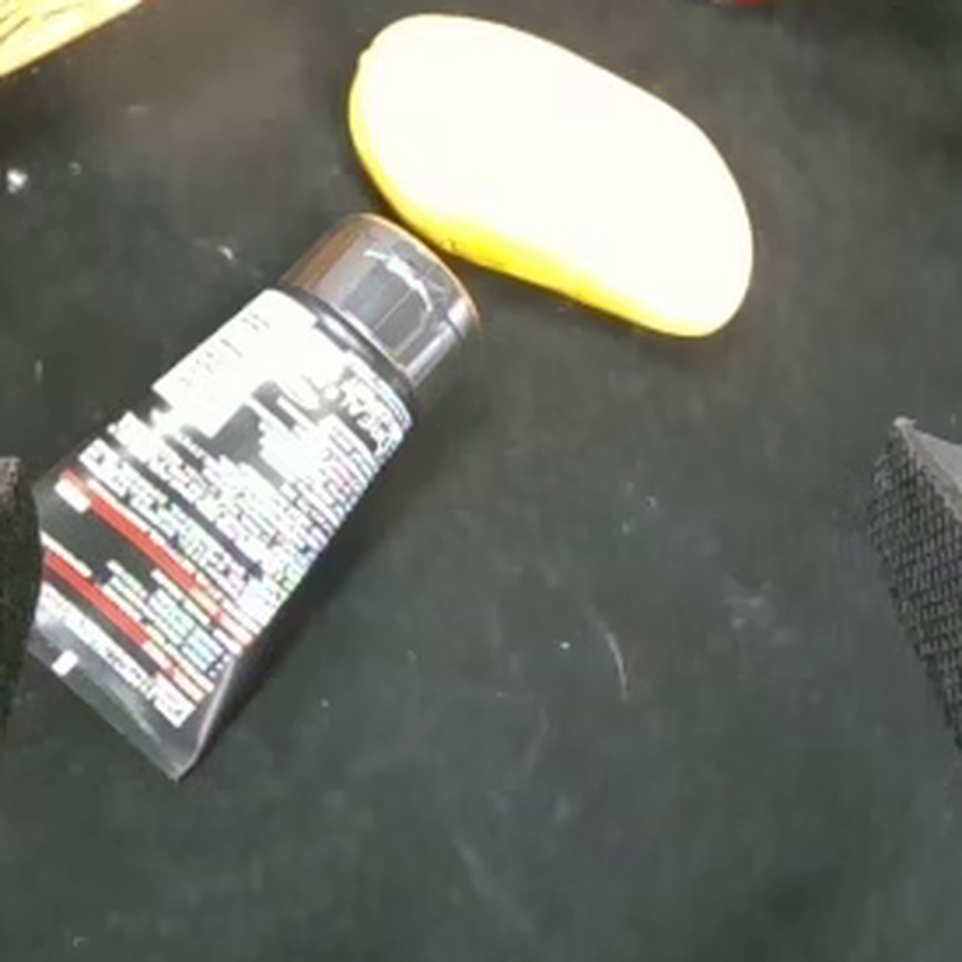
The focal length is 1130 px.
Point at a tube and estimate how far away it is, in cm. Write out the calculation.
Pixel: (194, 508)
Endpoints: (74, 692), (379, 222)
Span in the image = sqrt((379 - 74)^2 + (692 - 222)^2) = 560 px
True span: about 13.0 cm
Distance from the camera = focal length * true span / span in the image = 1130 * 13.0 / 560 = 26.2 cm
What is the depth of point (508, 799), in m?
0.276
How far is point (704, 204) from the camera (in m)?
0.306
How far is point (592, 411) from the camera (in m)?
0.317
